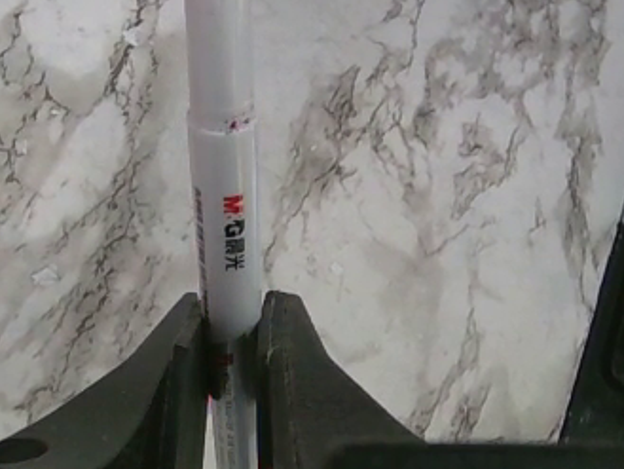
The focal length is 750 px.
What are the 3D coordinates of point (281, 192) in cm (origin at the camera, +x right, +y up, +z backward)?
(-1.5, 2.1, -36.6)

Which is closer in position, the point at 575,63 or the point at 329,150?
the point at 329,150

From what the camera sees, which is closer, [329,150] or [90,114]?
[90,114]

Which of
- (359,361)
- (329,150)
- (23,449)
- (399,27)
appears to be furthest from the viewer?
(399,27)

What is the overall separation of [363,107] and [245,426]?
29.8cm

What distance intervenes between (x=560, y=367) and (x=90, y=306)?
0.892 ft

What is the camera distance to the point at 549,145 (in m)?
0.48

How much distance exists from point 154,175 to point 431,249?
15.8 centimetres

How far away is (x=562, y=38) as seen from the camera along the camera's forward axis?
52.2 centimetres

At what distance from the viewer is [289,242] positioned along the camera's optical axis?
361 millimetres

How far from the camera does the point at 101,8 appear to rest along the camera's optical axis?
0.34 meters

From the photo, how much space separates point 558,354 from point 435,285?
0.306ft

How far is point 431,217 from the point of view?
16.27 inches

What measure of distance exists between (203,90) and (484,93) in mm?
392

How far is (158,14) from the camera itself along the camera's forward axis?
0.36 metres

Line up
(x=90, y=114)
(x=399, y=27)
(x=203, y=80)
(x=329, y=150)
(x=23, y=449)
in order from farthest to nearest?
(x=399, y=27) → (x=329, y=150) → (x=90, y=114) → (x=203, y=80) → (x=23, y=449)

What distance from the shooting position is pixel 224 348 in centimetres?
12.4

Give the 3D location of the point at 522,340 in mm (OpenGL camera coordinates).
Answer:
(117, -59, -424)

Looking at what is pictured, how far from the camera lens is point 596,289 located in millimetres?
469

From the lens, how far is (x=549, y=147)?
1.583 feet

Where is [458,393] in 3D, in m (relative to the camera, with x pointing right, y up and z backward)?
(0.075, -0.082, -0.390)

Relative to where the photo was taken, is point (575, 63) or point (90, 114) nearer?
point (90, 114)

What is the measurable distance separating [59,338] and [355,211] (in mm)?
164
